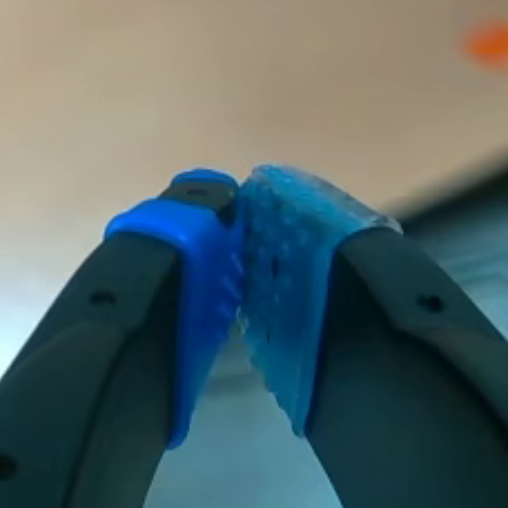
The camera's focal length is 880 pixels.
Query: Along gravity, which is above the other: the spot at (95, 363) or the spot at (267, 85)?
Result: spot at (95, 363)
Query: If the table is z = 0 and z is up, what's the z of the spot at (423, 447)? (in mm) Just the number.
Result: 352
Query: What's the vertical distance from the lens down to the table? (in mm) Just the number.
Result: 442
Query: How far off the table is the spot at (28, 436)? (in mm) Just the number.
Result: 377
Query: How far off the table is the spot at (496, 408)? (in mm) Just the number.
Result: 360
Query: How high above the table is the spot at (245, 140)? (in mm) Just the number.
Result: 0
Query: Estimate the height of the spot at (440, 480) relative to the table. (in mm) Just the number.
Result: 354
